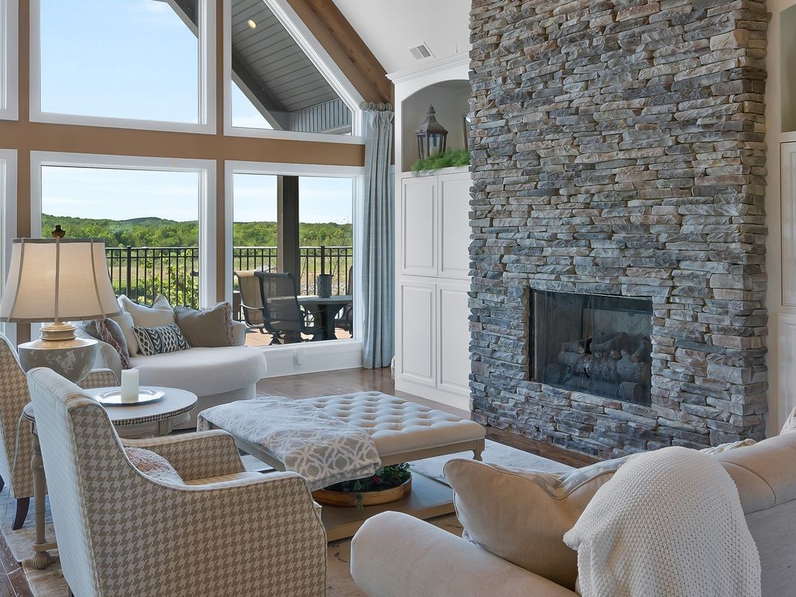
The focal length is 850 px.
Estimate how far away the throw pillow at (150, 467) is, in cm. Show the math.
Edge pixels: (124, 451), (183, 480)
True size ≈ 21.1 cm
Apparent size = √((183 - 124)² + (480 - 451)²) = 66 px
Depth = focal length × true size / apparent size = 850 × 21.1 / 66 = 271.7 cm
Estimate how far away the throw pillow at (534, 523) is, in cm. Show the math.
Edge pixels: (445, 463), (622, 463)
True size ≈ 36.6 cm
Apparent size = 622 - 445 = 177 px
Depth = focal length × true size / apparent size = 850 × 36.6 / 177 = 175.8 cm
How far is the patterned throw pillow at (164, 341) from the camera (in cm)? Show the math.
Edge pixels: (138, 348), (188, 344)
True size ≈ 35.7 cm
Apparent size = √((188 - 138)² + (348 - 344)²) = 50 px
Depth = focal length × true size / apparent size = 850 × 35.7 / 50 = 606.9 cm
